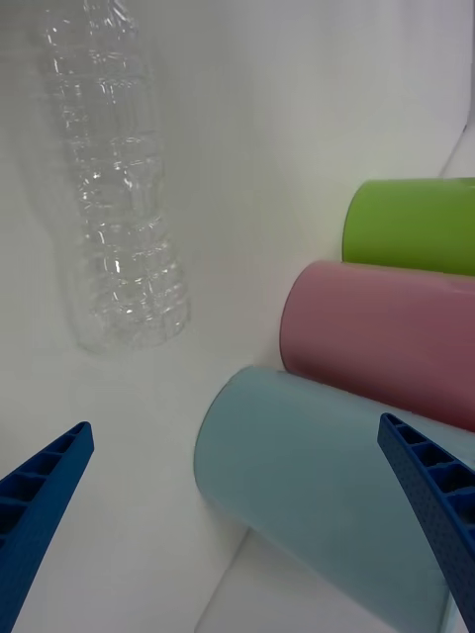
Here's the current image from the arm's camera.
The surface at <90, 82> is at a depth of 22.1cm.
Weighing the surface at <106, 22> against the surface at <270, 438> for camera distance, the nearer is the surface at <106, 22>.
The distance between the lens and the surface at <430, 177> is 73.6cm.
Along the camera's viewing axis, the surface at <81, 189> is 23.1cm out.
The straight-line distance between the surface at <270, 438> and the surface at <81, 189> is 23.6cm.
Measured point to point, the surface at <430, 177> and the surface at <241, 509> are 69.8cm apart.
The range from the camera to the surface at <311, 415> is 32.8cm.
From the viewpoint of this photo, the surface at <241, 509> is 33.7cm away.
